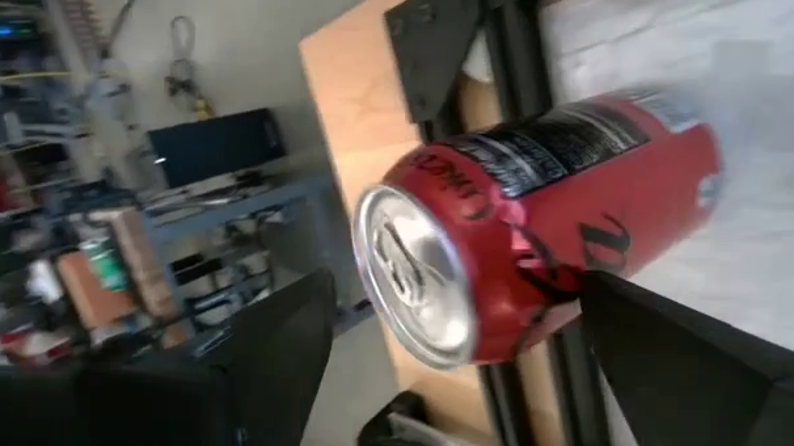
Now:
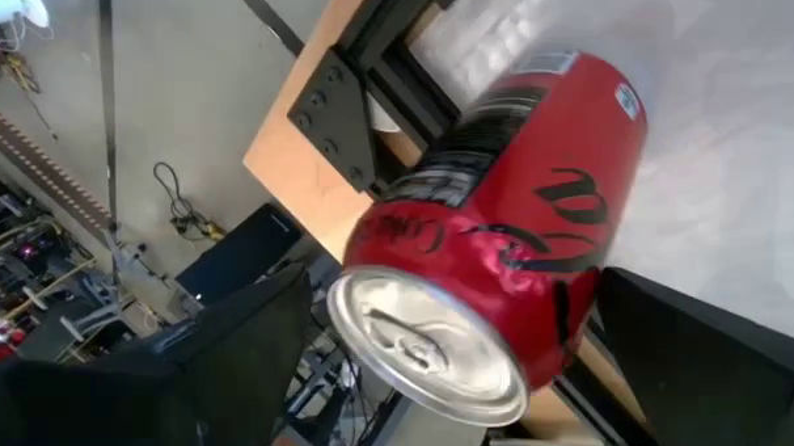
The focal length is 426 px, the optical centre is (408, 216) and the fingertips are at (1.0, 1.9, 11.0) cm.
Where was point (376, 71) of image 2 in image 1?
[503, 13]
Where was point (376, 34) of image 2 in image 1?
out of view
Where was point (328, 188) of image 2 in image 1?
[371, 109]
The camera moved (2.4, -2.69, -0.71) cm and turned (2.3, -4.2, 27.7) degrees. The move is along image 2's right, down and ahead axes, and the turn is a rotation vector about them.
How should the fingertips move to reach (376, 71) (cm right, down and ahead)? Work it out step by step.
Same point in image 1: (503, 13)
Lens distortion: small
Without the rotation = (503, 13) rotated by (-2.3, 4.2, -27.7) degrees = (432, 3)
Shift in y = 3 - 71 = -68 px
Pixels from centre = 3 - 216 = -213 px
Depth = (focal length * move down - pixels from centre * move ahead) / shift = (426 * (-2.69) - (-213) * (-0.71)) / (-68) = (-1145.94 - 151.23) / (-68) = -1297.17 / (-68) = 19.1 cm
Right of the camera = (x - centre x) * depth / focal length = (376 - 408) * 19.1 / 426 = -1.4 cm
Down from the camera = (y - centre y) * depth / focal length = (71 - 216) * 19.1 / 426 = -6.5 cm
Offset = (right, down, depth) - fingertips = (-1.4, -6.5, 19.1) - (1.0, 1.9, 11.0) = (-2.4, -8.4, 8.1) cm
Between the fingers? no
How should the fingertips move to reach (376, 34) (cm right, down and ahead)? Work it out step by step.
Same point in image 1: out of view, so can't triangulate
Depth by eye ~ 17.9 cm
Right of the camera = (x - centre x) * depth / focal length = (376 - 408) * 17.9 / 426 = -1.3 cm
Down from the camera = (y - centre y) * depth / focal length = (34 - 216) * 17.9 / 426 = -7.6 cm
Offset = (right, down, depth) - fingertips = (-1.3, -7.6, 17.9) - (1.0, 1.9, 11.0) = (-2.3, -9.5, 6.9) cm
Between the fingers? no
